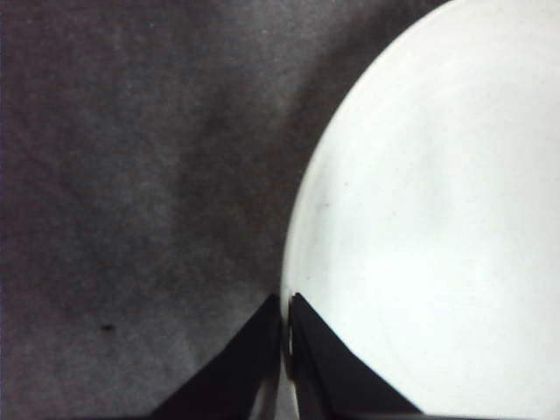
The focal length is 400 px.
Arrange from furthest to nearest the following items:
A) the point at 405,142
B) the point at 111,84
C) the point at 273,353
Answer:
the point at 405,142, the point at 111,84, the point at 273,353

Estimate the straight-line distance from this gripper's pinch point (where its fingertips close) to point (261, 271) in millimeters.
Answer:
19

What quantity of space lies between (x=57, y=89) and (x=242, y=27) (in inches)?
2.34

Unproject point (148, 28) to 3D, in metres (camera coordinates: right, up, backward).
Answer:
(-0.042, 0.056, -0.122)

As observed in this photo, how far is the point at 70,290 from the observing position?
0.12 m

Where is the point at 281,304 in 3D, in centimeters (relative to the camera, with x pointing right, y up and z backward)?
(-0.2, -2.7, -11.4)

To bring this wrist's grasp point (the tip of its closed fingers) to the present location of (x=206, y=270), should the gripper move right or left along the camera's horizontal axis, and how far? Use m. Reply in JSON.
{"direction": "left", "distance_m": 0.027}

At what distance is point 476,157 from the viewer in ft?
0.50

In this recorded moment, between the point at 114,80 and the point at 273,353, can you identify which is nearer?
the point at 273,353

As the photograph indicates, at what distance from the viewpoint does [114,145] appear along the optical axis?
0.401ft

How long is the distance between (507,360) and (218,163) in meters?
0.14

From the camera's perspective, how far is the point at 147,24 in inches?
4.81

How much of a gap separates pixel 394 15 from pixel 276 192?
0.08 m

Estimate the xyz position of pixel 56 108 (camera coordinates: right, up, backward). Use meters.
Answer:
(-0.068, 0.030, -0.118)

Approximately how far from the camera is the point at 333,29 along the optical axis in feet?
0.45

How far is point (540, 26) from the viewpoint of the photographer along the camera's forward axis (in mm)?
146

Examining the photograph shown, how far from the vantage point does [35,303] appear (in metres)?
0.12

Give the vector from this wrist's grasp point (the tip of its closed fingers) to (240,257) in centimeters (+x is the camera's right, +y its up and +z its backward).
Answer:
(-1.7, 1.4, -1.1)

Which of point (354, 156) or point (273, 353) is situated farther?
point (354, 156)

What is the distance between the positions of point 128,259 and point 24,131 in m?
0.05

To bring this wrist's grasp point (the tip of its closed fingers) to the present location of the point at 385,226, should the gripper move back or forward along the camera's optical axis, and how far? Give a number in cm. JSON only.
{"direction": "forward", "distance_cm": 2.1}

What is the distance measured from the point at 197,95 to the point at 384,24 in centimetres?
7.1

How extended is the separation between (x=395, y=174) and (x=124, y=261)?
0.317 ft

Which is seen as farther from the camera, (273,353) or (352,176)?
(352,176)

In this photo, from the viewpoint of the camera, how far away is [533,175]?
0.524ft

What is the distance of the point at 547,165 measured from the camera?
0.16 m

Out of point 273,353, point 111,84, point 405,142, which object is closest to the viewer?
point 273,353
